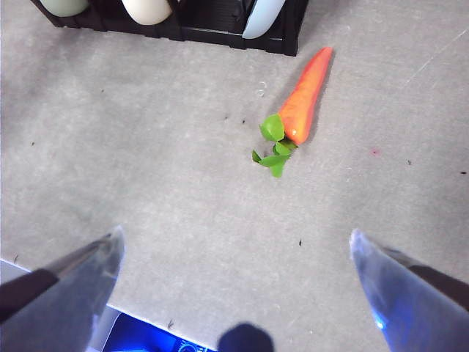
fingertip plane to the carrot @ <297, 111> (metres) = 0.257
the carrot @ <297, 111> left or right of hand = right
